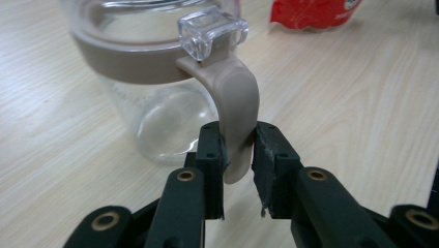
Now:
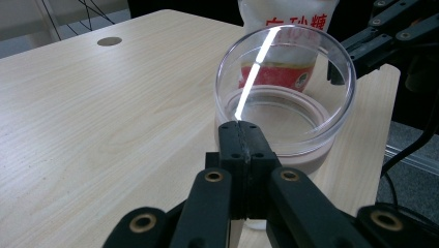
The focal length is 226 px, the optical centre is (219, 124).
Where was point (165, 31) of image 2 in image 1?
out of view
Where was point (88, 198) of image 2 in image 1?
[93, 124]
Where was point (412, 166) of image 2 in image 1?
out of view
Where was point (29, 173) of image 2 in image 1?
[29, 95]
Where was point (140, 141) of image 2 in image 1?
hidden
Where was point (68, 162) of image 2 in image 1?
[72, 86]
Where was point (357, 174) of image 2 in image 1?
[419, 112]
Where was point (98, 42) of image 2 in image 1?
out of view
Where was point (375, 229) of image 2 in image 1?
on the gripper
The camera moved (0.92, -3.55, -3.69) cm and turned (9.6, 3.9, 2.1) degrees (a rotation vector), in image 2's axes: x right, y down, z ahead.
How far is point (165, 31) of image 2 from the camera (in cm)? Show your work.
Match in image 1: out of view, so can't triangulate
Estimated depth ~ 51.4 cm
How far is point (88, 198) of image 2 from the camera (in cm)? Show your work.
Match in image 1: (93, 124)
Lens distortion: small
Corrected for the turn = (93, 124) rotated by (-9.6, -3.9, -2.1) degrees = (70, 168)
Parallax in y = 168 - 198 = -30 px
Pixels from centre = 168 - 124 = 44 px
Depth = (focal length * move down - pixels from centre * move ahead) / parallax = (226 * (-3.55) - 44 * (-3.69)) / (-30) = (-802.3 - (-162.36)) / (-30) = -639.94 / (-30) = 21.3 cm
